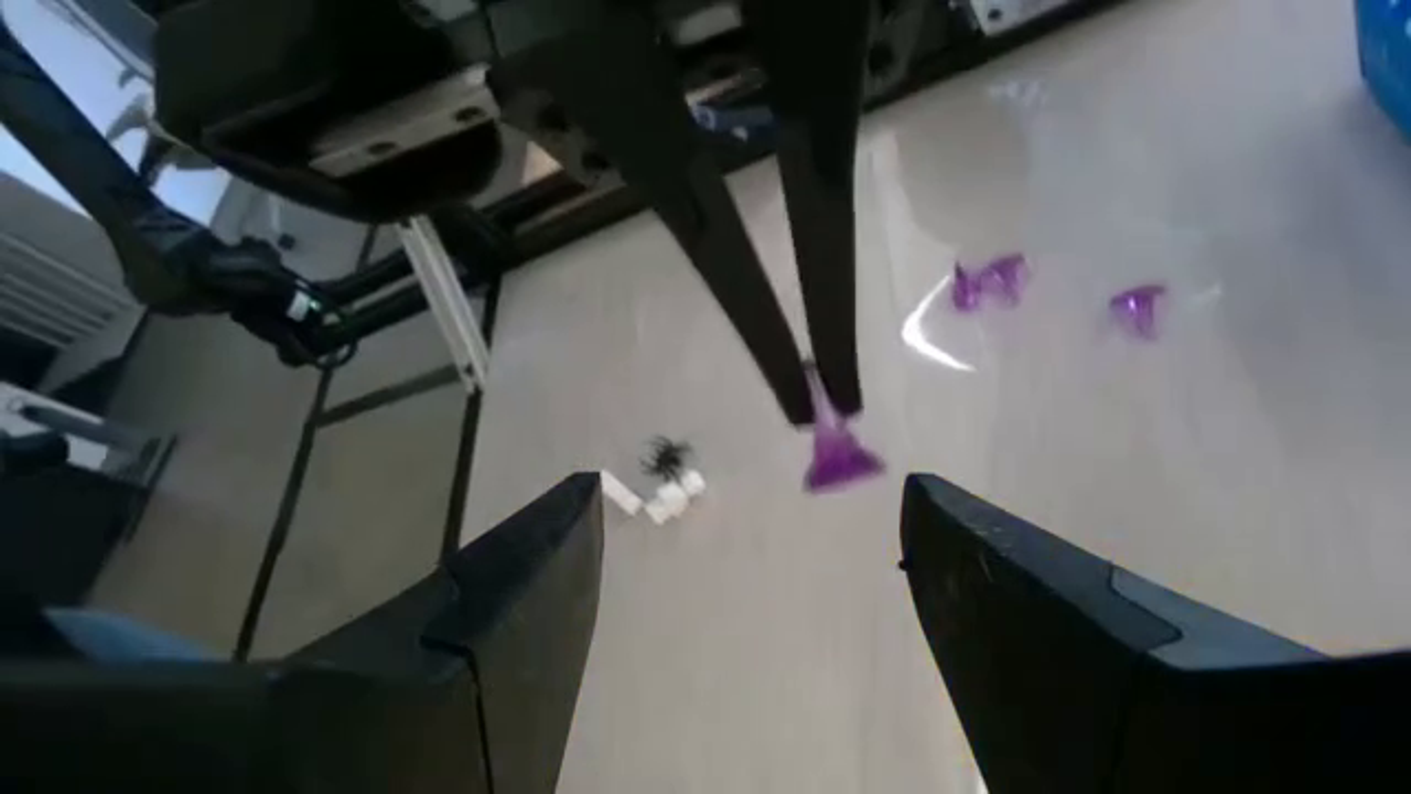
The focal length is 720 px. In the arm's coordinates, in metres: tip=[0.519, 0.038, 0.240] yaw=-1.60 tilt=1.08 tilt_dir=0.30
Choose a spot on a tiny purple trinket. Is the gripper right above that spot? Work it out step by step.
Tiny purple trinket: at (845, 464)
Spot straight below the gripper: (1037, 749)
Offset right in the image: about 0.007 m (measured parallel to the ground, though from here the point appears left of the landing spot)
Offset up in the image: about 0.015 m
Image right, in the arm's axes = (cos(yaw), sin(yaw)) = (cos(-1.60), sin(-1.60)) = (-0.029, -1.000)
Image up, in the arm's axes = (-sin(yaw), cos(yaw)) = (1.000, -0.029)
Move = offset right * image right + offset up * image up = 0.007 * (-0.029, -1.000) + 0.015 * (1.000, -0.029) = (0.015, -0.007) m
New position = tip + move = (0.519, 0.038) + (0.015, -0.007) = (0.534, 0.031) m
Distance to move = sqrt(0.015^2 + (-0.007)^2) = 0.017 m
Lined up (within 0.02 m)? 0.017 < 0.02, so yes
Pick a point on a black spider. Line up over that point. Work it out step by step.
Black spider: at (664, 464)
Spot straight below the gripper: (1037, 749)
Offset right in the image: about -0.165 m
Offset up in the image: about 0.164 m
Image right, in the arm's axes = (cos(yaw), sin(yaw)) = (cos(-1.60), sin(-1.60)) = (-0.029, -1.000)
Image up, in the arm's axes = (-sin(yaw), cos(yaw)) = (1.000, -0.029)
Move = offset right * image right + offset up * image up = -0.165 * (-0.029, -1.000) + 0.164 * (1.000, -0.029) = (0.169, 0.160) m
New position = tip + move = (0.519, 0.038) + (0.169, 0.160) = (0.688, 0.198) m
Distance to move = sqrt(0.169^2 + 0.160^2) = 0.233 m
Already lined up (within 0.02 m)? 0.233 >= 0.02, so no
